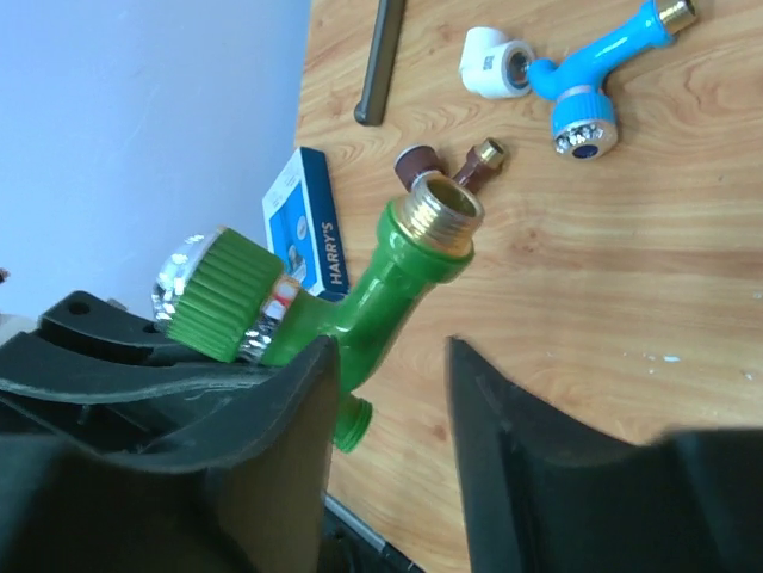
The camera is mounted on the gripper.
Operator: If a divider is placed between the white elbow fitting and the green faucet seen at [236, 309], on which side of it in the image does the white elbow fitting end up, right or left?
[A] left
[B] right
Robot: B
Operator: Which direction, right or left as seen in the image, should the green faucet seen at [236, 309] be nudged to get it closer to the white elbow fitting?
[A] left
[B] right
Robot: B
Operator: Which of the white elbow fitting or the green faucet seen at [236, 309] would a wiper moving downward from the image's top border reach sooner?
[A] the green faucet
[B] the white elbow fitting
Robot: B
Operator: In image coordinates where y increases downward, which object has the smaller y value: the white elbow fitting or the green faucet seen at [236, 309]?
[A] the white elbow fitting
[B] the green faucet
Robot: A
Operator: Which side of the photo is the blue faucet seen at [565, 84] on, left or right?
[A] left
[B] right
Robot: B
